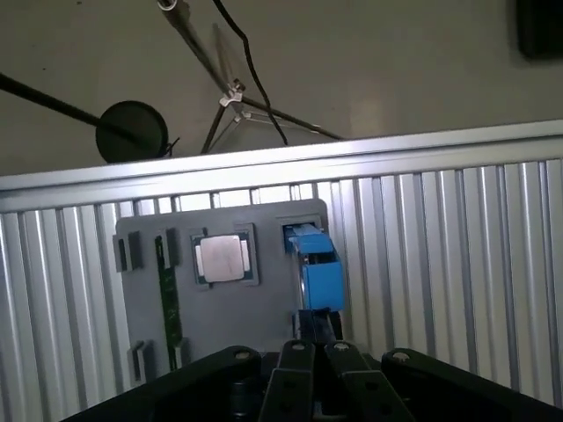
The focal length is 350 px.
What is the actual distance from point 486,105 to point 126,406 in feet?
4.25

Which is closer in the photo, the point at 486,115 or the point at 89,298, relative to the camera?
the point at 89,298

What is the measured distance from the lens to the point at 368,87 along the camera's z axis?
110.6 centimetres

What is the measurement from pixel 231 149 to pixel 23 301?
2.645 ft

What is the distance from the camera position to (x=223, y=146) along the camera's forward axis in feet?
3.58

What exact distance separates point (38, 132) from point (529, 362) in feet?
4.49

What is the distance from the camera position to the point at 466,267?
0.34m

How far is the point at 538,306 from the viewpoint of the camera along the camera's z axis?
0.34m

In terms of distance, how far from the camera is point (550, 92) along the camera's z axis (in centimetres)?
109.7

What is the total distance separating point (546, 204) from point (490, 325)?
0.13 m

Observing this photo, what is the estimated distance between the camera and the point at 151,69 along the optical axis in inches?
43.80

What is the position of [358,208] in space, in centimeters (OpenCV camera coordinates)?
(7.5, -0.7, 34.1)

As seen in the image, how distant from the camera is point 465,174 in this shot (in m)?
0.34

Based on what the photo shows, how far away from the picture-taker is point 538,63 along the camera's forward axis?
109.7 cm

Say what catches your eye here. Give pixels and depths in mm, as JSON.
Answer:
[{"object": "disk", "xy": [316, 265], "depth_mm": 189}, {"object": "chip", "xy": [222, 258], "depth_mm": 322}, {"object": "memory stick", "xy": [165, 300], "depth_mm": 324}, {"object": "fixture", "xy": [265, 308], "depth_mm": 331}]

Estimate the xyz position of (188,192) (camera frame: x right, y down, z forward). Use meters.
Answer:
(-0.091, -0.023, 0.343)

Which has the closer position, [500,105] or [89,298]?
[89,298]

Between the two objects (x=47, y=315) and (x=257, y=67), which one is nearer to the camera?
(x=47, y=315)
